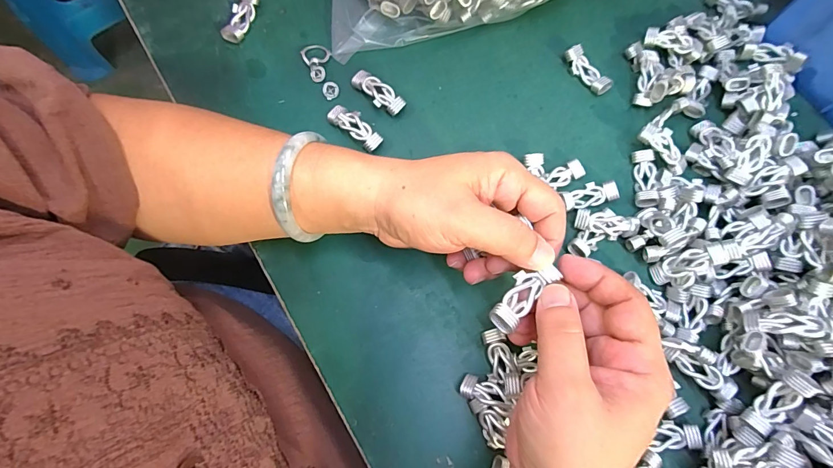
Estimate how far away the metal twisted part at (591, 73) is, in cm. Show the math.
Edge pixels: (568, 49), (605, 92)
True size ≈ 4.6 cm
Apparent size = sqrt((605 - 568)^2 + (92 - 49)^2) = 57 px
Focal length ≈ 410 px
Distance from the camera = focal length * true size / apparent size = 410 * 4.6 / 57 = 33.1 cm
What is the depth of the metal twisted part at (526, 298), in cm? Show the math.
Edge pixels: (552, 265), (495, 327)
True size ≈ 4.4 cm
Apparent size = sqrt((552 - 495)^2 + (327 - 265)^2) = 84 px
Distance from the camera = focal length * true size / apparent size = 410 * 4.4 / 84 = 21.5 cm
